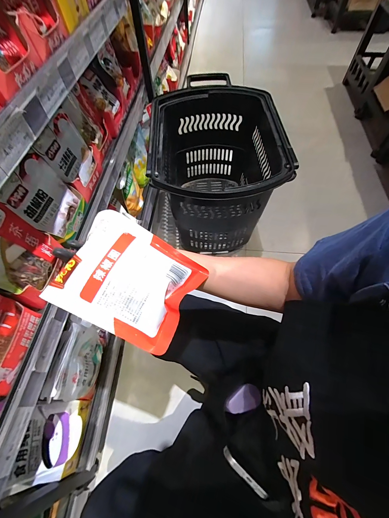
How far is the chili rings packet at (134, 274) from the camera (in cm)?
31.5
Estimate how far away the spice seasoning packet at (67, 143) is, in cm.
54.3
